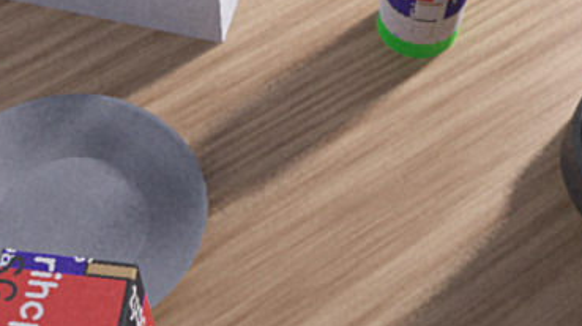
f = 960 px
From this vantage point, how far off is the surface at (169, 103)? Use a full sentence. The distance between the camera and the surface at (169, 103) comes out to 0.631m.
how far away is the surface at (101, 222) from the camera in this shot
Use a full sentence. The z-distance from the camera to the surface at (101, 222) is 0.580m.
How far does the surface at (126, 237) lie from the point of view of this shot? Use a full sentence. In camera coordinates, the surface at (126, 237) has a depth of 0.575m.
How distant is the surface at (182, 158) from the surface at (126, 237)? Use a full sentence. The vector from the surface at (126, 237) to the surface at (182, 158) has a length of 0.058m.
The plate located at (65, 196) is how far from the camera? Use a full sentence. From the viewpoint of this photo, the plate located at (65, 196) is 0.589m away.
